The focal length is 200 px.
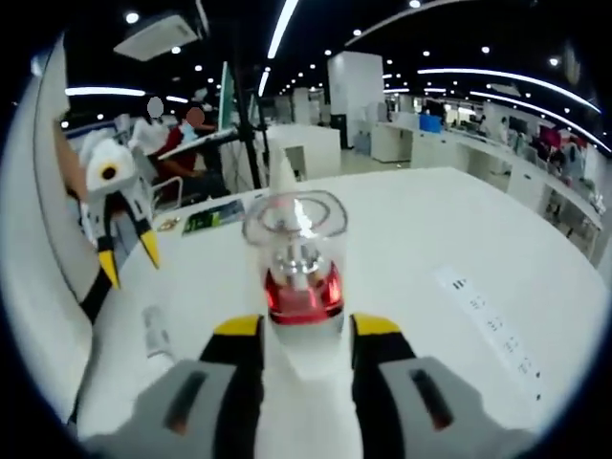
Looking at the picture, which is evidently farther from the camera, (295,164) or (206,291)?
(295,164)

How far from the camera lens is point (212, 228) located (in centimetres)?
40.6

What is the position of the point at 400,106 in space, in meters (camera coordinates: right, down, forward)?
(2.445, -3.197, 4.165)

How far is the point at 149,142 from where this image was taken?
1.343 meters

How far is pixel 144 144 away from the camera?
4.369 ft

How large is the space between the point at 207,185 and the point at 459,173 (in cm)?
168.6

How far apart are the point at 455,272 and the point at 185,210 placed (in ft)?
2.157

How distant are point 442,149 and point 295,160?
5.893 ft

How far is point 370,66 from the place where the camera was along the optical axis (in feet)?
10.550

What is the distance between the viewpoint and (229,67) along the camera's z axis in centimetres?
46.9

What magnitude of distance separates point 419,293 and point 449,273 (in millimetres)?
69

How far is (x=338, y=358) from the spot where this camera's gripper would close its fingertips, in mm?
82

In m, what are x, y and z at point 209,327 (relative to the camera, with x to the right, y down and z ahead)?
(-0.118, 0.120, 0.200)

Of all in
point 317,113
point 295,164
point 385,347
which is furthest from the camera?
point 317,113

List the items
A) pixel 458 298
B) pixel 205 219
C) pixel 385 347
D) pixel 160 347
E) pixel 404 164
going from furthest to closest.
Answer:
1. pixel 404 164
2. pixel 205 219
3. pixel 458 298
4. pixel 160 347
5. pixel 385 347

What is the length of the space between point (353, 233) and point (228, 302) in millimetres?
230

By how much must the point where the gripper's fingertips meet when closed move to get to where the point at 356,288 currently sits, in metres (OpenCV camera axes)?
(0.050, 0.021, 0.113)

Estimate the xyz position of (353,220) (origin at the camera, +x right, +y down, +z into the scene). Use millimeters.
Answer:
(89, -14, 381)

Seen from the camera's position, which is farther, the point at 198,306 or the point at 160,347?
the point at 198,306

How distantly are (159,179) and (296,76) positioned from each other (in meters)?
4.826

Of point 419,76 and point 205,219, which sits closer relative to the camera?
point 205,219

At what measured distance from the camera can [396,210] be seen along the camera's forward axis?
15.75 inches

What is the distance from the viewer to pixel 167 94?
3.369 metres

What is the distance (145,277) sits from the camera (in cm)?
27.5

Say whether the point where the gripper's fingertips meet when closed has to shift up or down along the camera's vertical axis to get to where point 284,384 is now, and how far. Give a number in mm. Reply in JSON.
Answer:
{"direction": "down", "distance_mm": 90}

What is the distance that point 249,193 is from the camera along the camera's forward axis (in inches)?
21.91

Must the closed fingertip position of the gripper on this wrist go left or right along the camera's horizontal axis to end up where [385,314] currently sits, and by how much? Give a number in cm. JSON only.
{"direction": "right", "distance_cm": 7.8}
